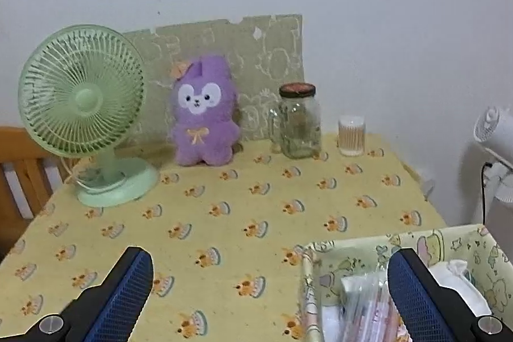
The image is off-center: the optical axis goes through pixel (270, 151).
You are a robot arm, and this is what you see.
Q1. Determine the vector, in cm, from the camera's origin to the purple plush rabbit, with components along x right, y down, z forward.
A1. (-12.5, -8.1, 66.8)

